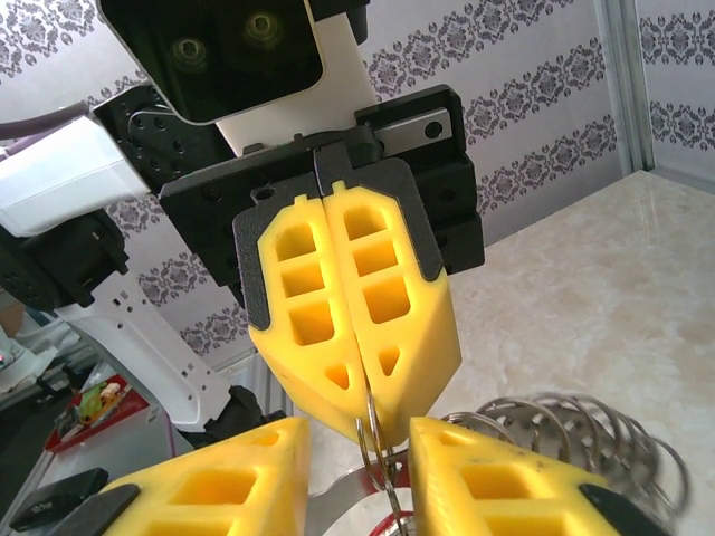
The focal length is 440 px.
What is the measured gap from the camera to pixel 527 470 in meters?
0.069

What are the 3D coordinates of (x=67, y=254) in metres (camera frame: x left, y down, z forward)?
(0.256, -0.016, 0.384)

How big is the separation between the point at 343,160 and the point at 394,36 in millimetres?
632

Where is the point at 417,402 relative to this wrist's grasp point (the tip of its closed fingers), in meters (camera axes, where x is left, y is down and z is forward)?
(-0.013, -0.005, 0.008)

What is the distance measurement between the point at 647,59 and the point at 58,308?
87.5 centimetres

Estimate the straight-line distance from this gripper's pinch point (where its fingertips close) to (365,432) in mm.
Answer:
3

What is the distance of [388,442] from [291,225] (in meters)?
0.060

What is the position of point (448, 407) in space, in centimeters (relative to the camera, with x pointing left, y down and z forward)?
(-11.4, 16.8, 55.0)

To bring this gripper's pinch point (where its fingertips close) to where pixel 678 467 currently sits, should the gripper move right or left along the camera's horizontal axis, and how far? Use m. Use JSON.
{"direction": "right", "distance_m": 0.284}

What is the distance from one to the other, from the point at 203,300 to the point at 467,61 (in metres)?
0.614

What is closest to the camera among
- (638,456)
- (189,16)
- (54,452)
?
(189,16)

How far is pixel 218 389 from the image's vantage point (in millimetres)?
511

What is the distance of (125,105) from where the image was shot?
0.743 ft

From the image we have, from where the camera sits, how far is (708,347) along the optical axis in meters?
0.460

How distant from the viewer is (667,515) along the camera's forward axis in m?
0.361

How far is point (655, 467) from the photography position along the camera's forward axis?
0.393 metres

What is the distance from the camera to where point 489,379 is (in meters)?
0.557

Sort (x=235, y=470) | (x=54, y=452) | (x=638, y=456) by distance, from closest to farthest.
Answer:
(x=235, y=470), (x=638, y=456), (x=54, y=452)

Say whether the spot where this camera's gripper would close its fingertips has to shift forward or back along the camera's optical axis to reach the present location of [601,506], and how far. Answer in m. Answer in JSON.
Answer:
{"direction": "back", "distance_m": 0.035}

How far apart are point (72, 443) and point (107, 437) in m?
0.097

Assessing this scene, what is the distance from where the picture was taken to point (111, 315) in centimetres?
41.7

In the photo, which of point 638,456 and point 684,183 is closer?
point 638,456

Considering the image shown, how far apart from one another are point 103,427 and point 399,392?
3.242 feet

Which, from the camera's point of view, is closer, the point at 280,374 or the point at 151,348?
the point at 280,374

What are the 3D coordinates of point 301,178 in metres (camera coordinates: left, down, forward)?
(0.017, -0.028, 0.131)

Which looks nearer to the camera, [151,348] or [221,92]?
[221,92]

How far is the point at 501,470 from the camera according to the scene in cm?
7.1
